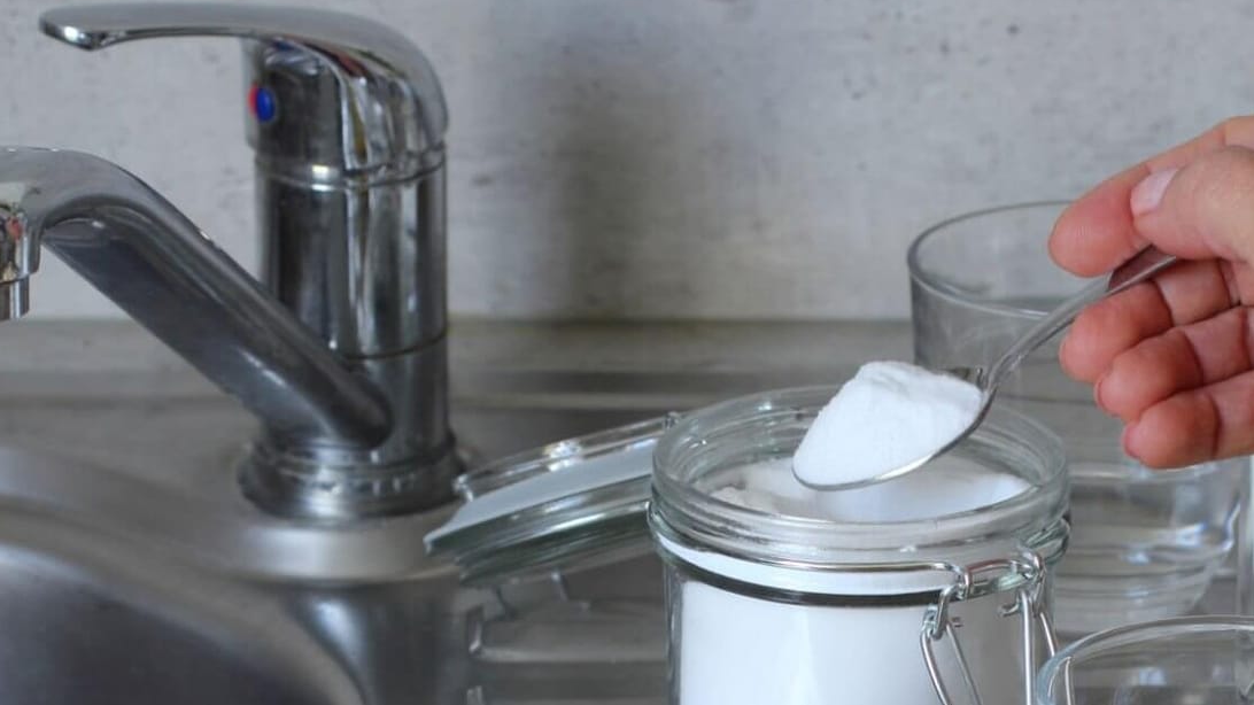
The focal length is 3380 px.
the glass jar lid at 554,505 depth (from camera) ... 80.8 centimeters
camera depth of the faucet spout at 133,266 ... 80.8 centimeters
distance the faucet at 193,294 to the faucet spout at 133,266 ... 1.9 centimeters
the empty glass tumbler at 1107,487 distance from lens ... 85.5 centimeters
